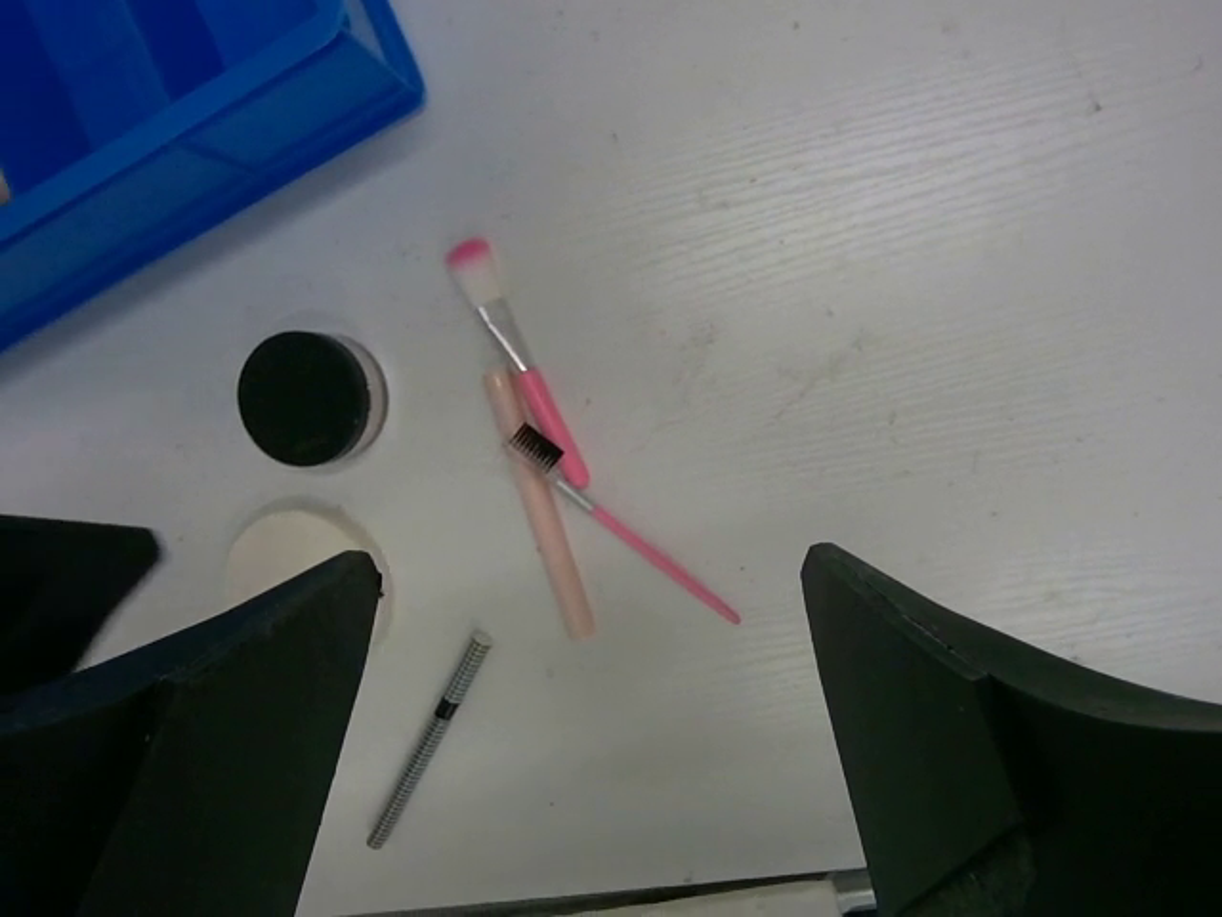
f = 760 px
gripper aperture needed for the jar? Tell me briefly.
66 millimetres or so.

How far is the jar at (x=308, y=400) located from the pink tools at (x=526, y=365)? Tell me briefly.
It's about 98 millimetres.

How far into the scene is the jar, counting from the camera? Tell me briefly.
The camera is 336 millimetres from the jar.

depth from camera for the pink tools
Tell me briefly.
Somewhere near 341 millimetres.

